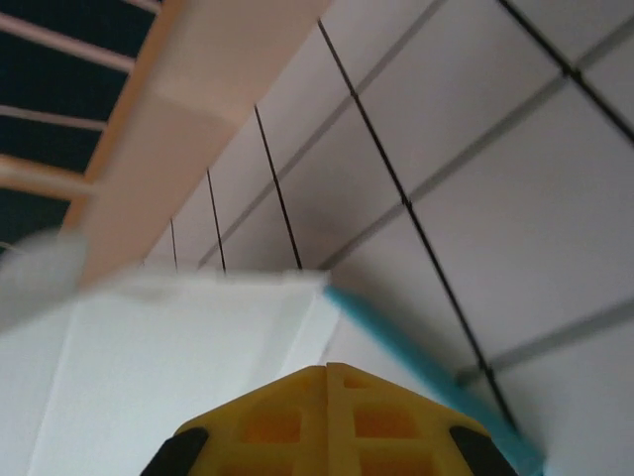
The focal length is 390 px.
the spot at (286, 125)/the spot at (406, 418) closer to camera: spot at (406, 418)
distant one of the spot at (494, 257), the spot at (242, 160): spot at (242, 160)
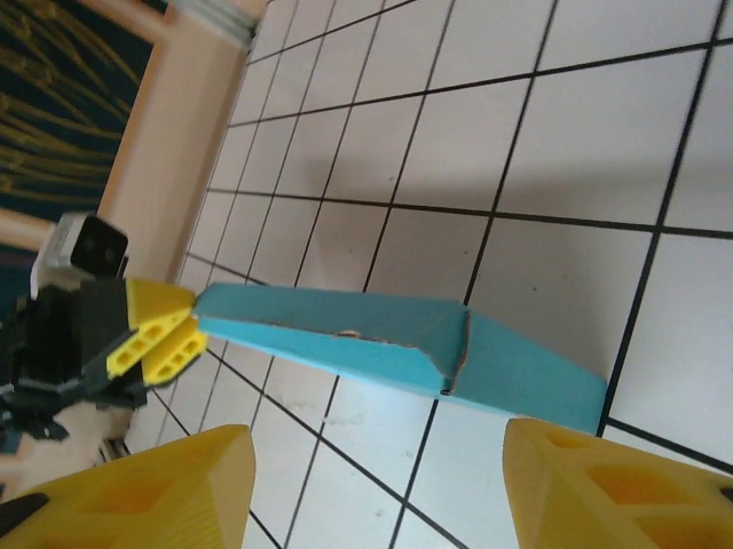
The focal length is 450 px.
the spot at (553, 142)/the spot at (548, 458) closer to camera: spot at (548, 458)
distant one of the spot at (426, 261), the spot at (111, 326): spot at (426, 261)
